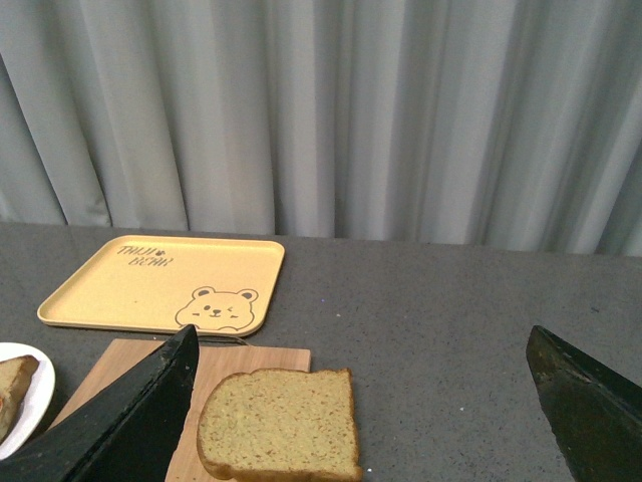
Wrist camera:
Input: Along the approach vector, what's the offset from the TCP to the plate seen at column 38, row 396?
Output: Roughly 19.3 cm
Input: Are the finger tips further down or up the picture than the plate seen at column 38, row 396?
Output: Up
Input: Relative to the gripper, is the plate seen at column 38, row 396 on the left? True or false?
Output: True
